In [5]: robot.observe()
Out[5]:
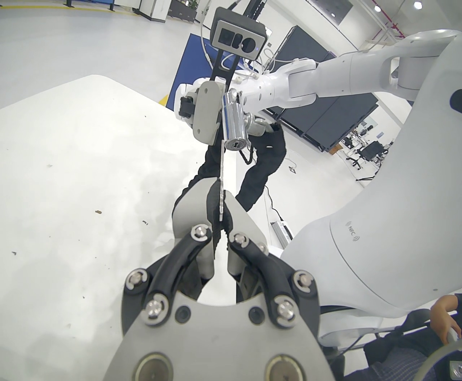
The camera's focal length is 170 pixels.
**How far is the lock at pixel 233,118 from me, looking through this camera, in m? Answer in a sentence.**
The estimated depth of the lock at pixel 233,118 from the camera is 0.134 meters.

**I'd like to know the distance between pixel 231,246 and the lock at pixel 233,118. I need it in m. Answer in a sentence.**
The lock at pixel 233,118 lies at a distance from pixel 231,246 of about 0.097 meters.

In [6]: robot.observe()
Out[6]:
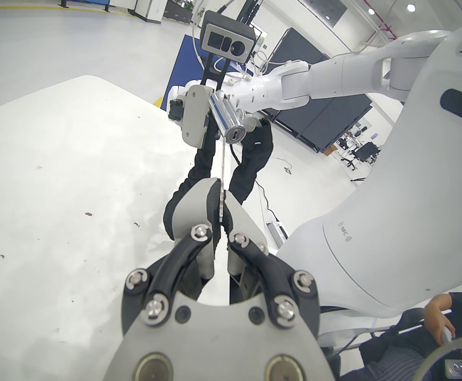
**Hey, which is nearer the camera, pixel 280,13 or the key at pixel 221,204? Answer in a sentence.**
In this photo, of pixel 280,13 and the key at pixel 221,204, the one closer to the camera is the key at pixel 221,204.

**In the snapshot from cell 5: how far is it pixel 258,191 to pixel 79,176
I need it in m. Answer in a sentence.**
distance from pixel 258,191 to pixel 79,176 is roughly 0.344 meters

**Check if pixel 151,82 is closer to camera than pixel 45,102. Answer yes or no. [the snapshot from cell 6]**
no

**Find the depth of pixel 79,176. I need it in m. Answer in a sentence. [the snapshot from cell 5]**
The camera sees pixel 79,176 at a depth of 0.328 meters.

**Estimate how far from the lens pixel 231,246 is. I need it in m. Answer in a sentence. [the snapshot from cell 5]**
The scene depth at pixel 231,246 is 0.087 meters.

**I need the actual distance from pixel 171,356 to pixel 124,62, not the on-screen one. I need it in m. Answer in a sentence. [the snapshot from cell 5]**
Pixel 171,356 and pixel 124,62 are 2.990 meters apart.

